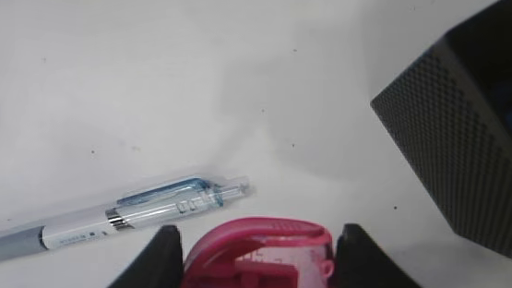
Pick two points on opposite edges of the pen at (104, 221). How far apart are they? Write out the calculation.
Physical span ≈ 1.5 cm
Edges: (100, 205), (109, 236)
Span in pixels = √((109 − 100)² + (236 − 205)²) = 32 px
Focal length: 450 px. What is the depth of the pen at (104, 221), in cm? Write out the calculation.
Distance from the camera = focal length × physical span / span in pixels = 450 × 1.5 / 32 = 21.1 cm
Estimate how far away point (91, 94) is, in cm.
22.2
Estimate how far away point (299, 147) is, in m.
0.21
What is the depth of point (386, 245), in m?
0.20
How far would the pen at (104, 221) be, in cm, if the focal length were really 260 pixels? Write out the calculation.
Distance from the camera = focal length × physical span / span in pixels = 260 × 1.5 / 32 = 12.2 cm
